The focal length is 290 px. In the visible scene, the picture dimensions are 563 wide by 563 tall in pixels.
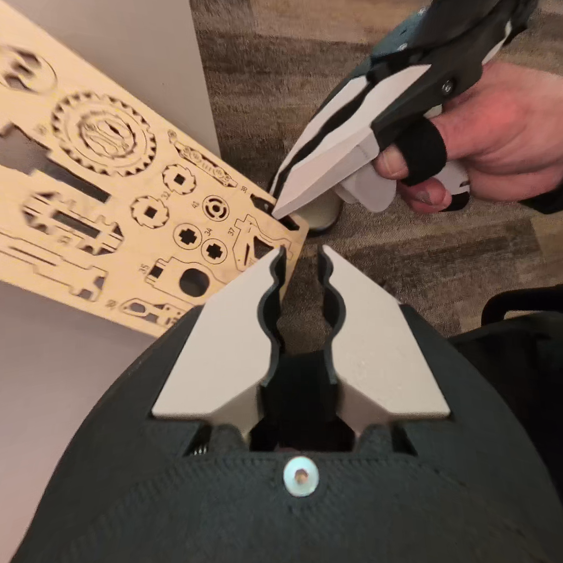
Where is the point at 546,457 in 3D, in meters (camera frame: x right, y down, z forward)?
(0.175, 0.115, 0.175)

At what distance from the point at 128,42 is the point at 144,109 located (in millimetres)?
55

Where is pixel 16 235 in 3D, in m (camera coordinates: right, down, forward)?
(-0.087, -0.016, 0.101)

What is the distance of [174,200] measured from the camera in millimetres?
135

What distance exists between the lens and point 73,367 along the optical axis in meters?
0.130

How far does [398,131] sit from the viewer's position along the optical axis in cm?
13.3

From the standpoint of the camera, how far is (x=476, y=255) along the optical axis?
103.1 cm

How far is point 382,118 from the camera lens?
126 millimetres

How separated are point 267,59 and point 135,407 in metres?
1.153

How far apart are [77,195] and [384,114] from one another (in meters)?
0.132

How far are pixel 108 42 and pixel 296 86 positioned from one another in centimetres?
97.0

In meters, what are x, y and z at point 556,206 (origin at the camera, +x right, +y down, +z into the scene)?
(0.197, -0.054, 0.187)

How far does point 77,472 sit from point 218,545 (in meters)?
0.032

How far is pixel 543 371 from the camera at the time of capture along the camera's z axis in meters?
0.216

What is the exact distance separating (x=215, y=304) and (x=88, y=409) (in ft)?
0.273

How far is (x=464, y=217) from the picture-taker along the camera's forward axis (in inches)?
40.86

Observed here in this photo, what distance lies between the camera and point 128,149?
0.124 meters

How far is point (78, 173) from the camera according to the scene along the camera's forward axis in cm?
11.4
